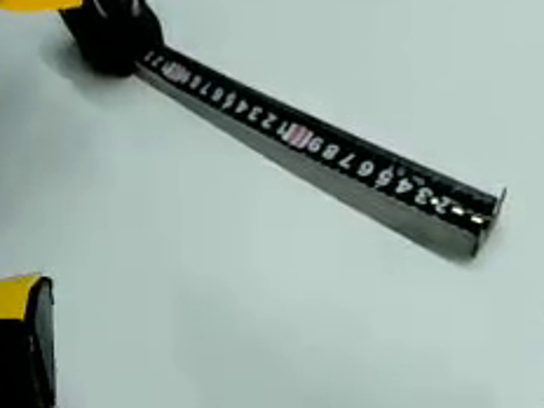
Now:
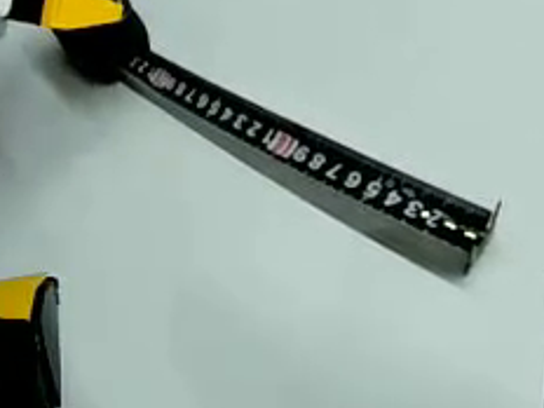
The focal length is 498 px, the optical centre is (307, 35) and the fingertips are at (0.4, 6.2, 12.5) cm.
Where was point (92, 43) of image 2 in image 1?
[105, 37]
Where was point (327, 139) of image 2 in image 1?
[340, 130]
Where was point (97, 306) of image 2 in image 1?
[101, 300]
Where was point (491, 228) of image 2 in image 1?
[497, 213]
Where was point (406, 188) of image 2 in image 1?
[416, 176]
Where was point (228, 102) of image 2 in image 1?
[243, 94]
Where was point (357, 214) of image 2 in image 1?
[369, 202]
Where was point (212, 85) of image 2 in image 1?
[226, 79]
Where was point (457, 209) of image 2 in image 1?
[464, 196]
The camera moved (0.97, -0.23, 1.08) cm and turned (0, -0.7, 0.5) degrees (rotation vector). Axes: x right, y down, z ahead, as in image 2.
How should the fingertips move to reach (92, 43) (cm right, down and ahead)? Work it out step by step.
Same point in image 1: (105, 37)
Lens distortion: too large to triangulate
Estimated depth ≈ 29.3 cm
Right of the camera ≈ -13.5 cm
Down from the camera ≈ 0.5 cm
Offset = (right, down, depth) - fingertips = (-13.5, 0.5, 29.3) - (0.4, 6.2, 12.5) = (-13.9, -5.7, 16.8) cm
Between the fingers? no
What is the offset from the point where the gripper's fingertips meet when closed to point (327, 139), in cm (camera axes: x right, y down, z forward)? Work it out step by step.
Same point in image 1: (340, 130)
Lens distortion: small
Without the rotation = (340, 130) rotated by (0, 0.7, -0.5) degrees = (347, 130)
Parallax in x = 347 - 327 = 20 px
Pixels from centre = 347 - 307 = 40 px
Depth = (focal length * move right - pixels from centre * move ahead) / parallax = (498 * 0.97 - 40 * 1.08) / 20 = (483.06 - 43.2) / 20 = 439.86 / 20 = 22.0 cm
Right of the camera = (x - centre x) * depth / focal length = (327 - 307) * 22.0 / 498 = 0.9 cm
Down from the camera = (y - centre y) * depth / focal length = (139 - 35) * 22.0 / 498 = 4.6 cm
Offset = (right, down, depth) - fingertips = (0.9, 4.6, 22.0) - (0.4, 6.2, 12.5) = (0.5, -1.6, 9.5) cm
Between the fingers? no
